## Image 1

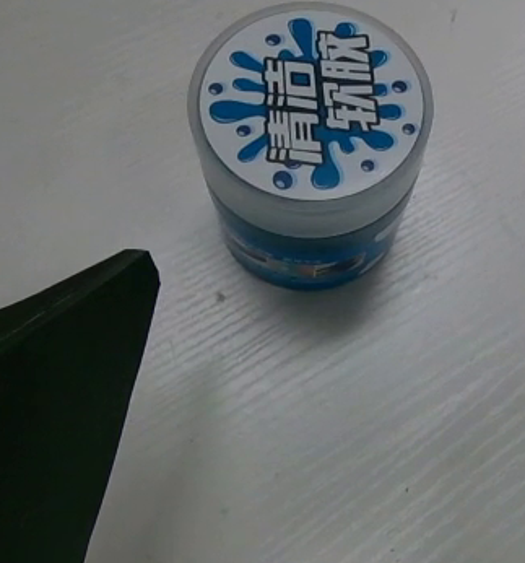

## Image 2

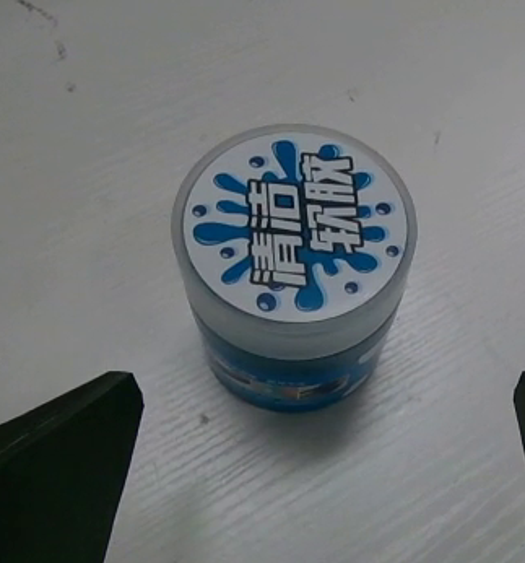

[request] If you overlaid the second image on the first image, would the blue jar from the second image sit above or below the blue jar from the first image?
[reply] below
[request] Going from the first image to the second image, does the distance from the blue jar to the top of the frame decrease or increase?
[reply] increase
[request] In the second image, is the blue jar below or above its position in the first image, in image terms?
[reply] below
